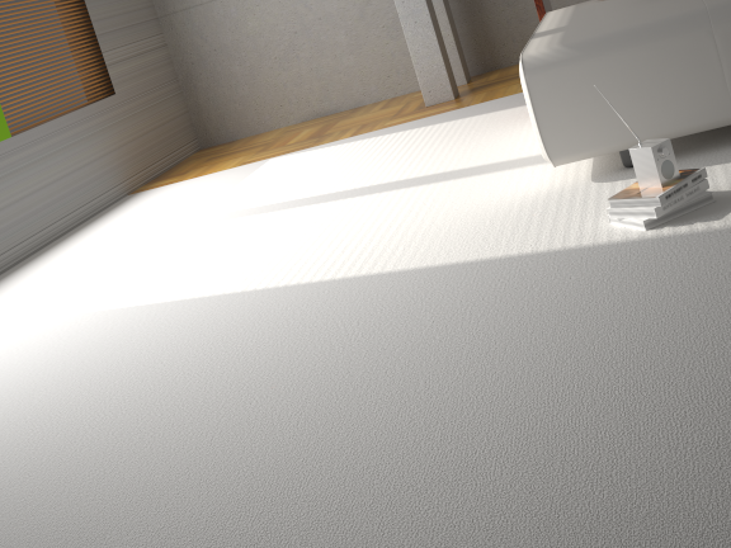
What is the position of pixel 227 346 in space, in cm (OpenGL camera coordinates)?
(-43, -23, -356)

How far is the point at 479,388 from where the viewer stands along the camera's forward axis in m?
2.67

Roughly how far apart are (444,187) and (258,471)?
8.05 ft

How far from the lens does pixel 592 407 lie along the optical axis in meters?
2.40

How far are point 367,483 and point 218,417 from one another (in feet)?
2.38

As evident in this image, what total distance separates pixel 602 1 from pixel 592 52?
1.24 metres

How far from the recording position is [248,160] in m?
7.41

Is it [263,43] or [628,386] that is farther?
[263,43]

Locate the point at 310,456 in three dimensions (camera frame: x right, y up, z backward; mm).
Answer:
(-125, -403, -2589)

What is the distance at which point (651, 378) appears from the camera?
8.04ft

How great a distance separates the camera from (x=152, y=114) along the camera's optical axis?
8.11 meters

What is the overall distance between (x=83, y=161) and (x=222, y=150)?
4.90 feet

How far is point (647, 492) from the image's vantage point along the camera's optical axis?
2.03 meters

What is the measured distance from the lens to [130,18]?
805cm

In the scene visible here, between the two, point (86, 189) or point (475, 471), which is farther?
point (86, 189)

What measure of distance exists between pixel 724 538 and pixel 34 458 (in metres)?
1.93

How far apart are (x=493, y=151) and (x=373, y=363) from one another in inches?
95.8

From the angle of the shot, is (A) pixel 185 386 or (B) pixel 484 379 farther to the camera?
(A) pixel 185 386

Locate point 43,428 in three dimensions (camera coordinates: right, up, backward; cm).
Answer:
(-94, -45, -333)

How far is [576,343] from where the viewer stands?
2.75m

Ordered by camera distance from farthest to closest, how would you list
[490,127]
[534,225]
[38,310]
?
[490,127]
[38,310]
[534,225]

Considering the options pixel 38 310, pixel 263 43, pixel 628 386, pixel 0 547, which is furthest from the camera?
pixel 263 43

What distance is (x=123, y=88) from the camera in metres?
7.76
